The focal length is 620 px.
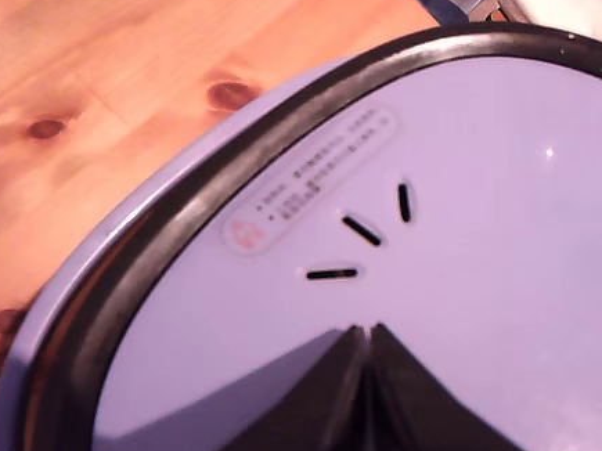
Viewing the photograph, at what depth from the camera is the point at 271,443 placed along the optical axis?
0.087 m

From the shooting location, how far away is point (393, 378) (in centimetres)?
10.5

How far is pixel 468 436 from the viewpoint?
0.086m

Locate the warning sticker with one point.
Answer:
(309, 192)

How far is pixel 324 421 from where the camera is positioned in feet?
0.301
